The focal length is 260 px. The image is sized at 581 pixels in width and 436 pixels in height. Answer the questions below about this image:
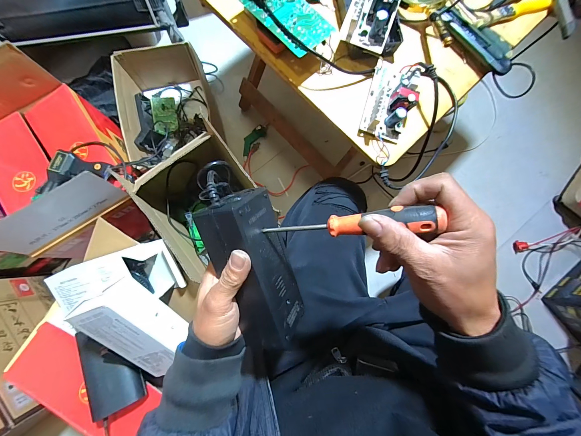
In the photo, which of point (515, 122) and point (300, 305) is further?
point (515, 122)

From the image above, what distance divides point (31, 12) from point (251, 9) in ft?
2.545

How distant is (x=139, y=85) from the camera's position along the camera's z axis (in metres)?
0.928

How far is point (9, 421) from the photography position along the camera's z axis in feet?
1.793

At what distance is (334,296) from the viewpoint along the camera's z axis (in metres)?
0.462

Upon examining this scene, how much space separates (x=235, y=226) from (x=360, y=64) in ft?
1.190

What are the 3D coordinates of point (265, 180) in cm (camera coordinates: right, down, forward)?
(-9.5, -14.1, 96.4)

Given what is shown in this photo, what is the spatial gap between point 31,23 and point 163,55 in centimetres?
34.7

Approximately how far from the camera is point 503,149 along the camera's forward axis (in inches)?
38.74

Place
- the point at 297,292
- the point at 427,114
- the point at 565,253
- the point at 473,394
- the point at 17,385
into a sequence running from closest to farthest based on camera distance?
1. the point at 473,394
2. the point at 297,292
3. the point at 427,114
4. the point at 17,385
5. the point at 565,253

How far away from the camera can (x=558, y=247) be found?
0.897 metres

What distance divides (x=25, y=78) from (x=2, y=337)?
64.7 centimetres

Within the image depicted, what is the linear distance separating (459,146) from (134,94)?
3.877ft

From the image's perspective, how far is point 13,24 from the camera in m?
0.734

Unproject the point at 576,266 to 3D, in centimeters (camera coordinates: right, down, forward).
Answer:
(99.5, 16.9, 89.7)

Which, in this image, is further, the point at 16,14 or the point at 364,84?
the point at 16,14

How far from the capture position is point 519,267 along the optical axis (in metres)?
0.935

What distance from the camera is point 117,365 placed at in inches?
22.41

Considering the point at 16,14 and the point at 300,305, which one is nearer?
the point at 300,305

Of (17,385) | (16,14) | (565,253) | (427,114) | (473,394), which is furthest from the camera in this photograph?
(565,253)

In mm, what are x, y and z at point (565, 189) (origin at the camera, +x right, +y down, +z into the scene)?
(990, -103, 928)

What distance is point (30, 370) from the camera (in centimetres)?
58.9

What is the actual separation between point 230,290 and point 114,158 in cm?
63.6
